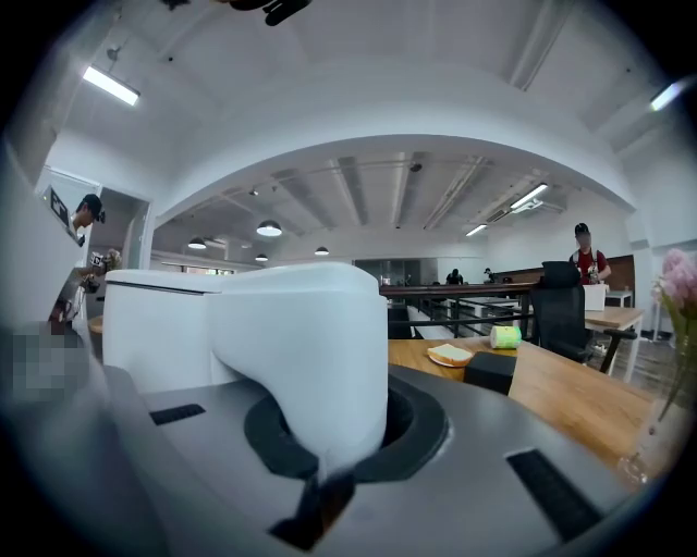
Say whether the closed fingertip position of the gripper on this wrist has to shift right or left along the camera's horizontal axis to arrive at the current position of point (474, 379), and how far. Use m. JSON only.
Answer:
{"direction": "right", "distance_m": 0.294}

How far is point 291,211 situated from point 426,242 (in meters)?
4.689

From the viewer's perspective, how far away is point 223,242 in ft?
15.282

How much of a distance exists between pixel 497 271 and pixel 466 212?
229.5cm

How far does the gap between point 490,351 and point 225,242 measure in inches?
257.45

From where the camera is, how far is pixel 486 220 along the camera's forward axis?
4.228 m

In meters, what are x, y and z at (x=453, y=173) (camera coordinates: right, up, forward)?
(2.331, 2.339, 2.978)

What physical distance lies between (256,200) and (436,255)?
5.993 meters

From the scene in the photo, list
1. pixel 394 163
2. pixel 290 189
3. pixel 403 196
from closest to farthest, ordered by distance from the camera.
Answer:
pixel 394 163 → pixel 290 189 → pixel 403 196

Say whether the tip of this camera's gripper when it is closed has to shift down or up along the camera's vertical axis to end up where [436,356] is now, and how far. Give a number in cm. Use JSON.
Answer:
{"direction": "down", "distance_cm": 21.2}

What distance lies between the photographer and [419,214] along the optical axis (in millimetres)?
5171

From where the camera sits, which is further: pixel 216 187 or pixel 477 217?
pixel 477 217

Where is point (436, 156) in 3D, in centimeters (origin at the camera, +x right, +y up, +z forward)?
(165.1, 232.7, 251.8)

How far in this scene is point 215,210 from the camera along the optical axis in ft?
12.291

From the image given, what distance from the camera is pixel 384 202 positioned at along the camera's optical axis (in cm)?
467.3

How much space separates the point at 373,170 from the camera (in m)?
3.333

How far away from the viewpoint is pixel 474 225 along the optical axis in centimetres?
491.6

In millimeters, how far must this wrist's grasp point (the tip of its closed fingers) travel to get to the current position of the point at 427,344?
674

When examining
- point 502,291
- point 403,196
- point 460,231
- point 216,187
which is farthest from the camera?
point 460,231

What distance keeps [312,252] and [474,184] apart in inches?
215.61

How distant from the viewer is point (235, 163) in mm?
1287

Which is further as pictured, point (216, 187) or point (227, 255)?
point (227, 255)

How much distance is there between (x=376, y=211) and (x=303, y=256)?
3106mm

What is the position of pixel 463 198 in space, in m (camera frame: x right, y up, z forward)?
(3.128, 2.175, 3.757)

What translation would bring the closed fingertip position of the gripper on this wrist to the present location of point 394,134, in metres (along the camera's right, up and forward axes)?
(0.349, 1.148, 0.893)

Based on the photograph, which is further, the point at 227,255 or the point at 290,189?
the point at 227,255

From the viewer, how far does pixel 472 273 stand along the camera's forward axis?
5.190 meters
